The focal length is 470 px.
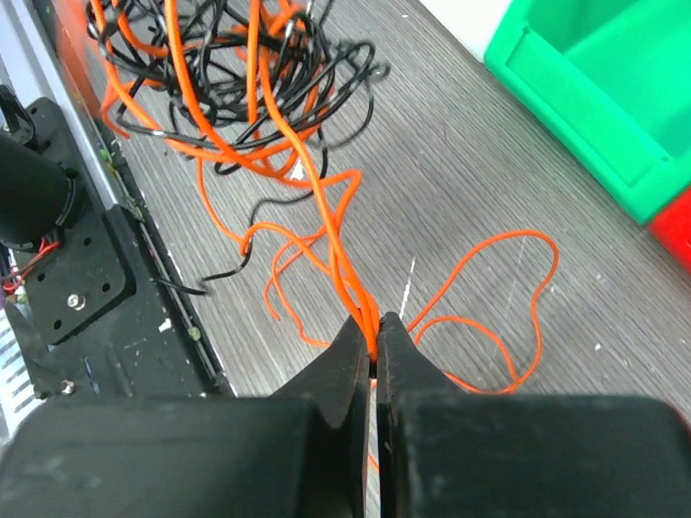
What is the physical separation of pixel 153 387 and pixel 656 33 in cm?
35.2

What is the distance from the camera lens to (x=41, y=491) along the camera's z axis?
0.03m

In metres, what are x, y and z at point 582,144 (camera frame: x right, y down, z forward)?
(0.111, -0.054, 0.210)

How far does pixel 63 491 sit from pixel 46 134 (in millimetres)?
417

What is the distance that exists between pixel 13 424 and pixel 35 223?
0.421 ft

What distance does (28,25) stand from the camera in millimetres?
442

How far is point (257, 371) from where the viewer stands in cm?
26.7

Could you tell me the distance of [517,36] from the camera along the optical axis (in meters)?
0.22

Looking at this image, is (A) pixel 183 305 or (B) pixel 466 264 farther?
(A) pixel 183 305

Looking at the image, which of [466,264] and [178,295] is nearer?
[466,264]

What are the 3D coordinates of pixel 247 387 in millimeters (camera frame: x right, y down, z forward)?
(-54, 73, 266)

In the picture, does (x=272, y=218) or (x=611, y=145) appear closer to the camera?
(x=611, y=145)

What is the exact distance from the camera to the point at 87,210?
0.34m

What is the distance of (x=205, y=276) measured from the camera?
0.30m

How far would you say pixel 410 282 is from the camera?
25.3 cm

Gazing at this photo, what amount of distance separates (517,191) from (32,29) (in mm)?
449

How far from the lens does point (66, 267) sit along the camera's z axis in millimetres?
325

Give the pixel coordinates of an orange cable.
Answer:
[338, 246]
